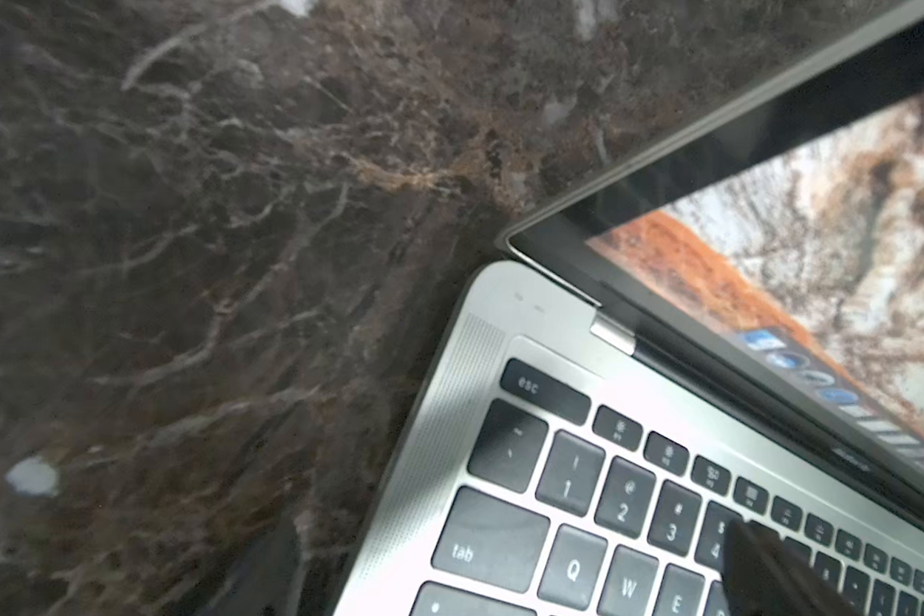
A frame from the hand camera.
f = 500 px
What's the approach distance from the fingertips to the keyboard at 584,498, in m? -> 0.021 m
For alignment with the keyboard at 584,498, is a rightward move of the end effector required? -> yes
